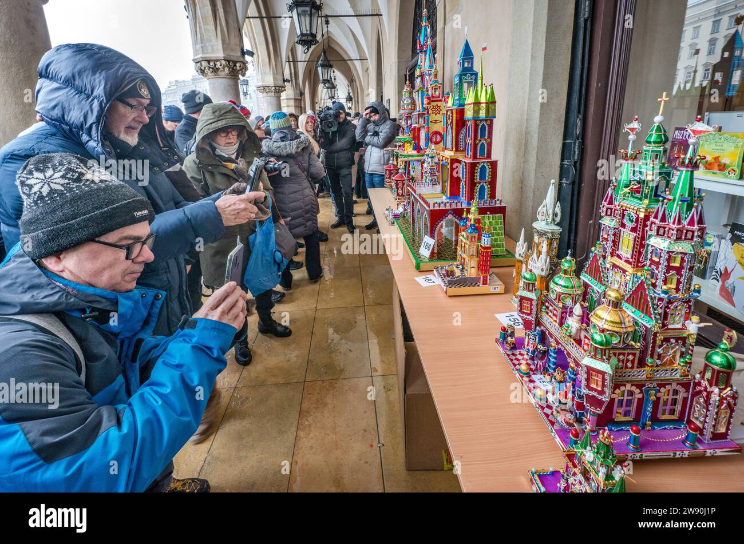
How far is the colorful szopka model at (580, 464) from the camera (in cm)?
99.7
